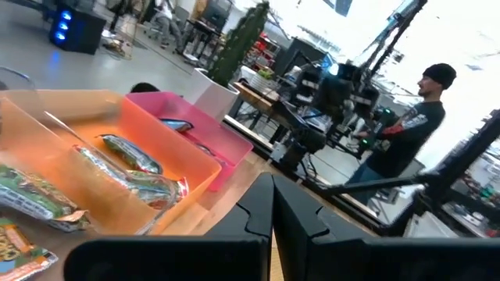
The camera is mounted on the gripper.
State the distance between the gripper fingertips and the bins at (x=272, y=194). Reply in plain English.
Straight-line range from the fingertips to the bins at (x=272, y=194): 0.027 m.
